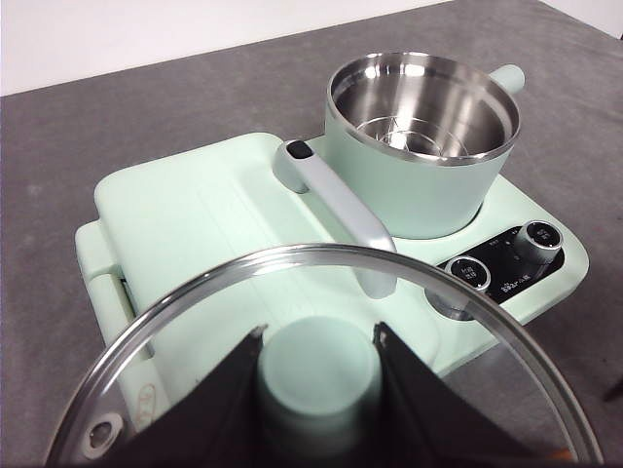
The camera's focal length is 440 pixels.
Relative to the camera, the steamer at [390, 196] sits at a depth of 13.5 in.
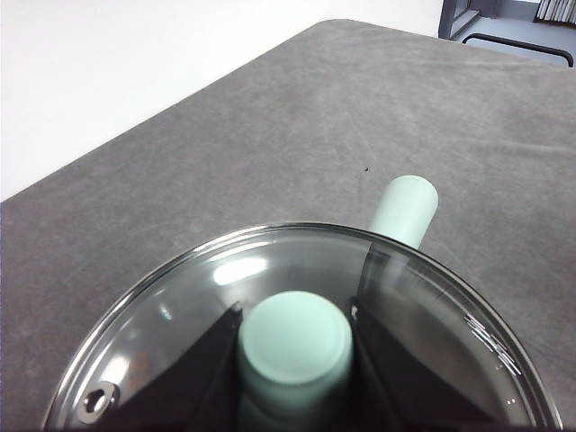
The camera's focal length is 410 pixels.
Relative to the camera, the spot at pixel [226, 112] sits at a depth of 21.0 in.
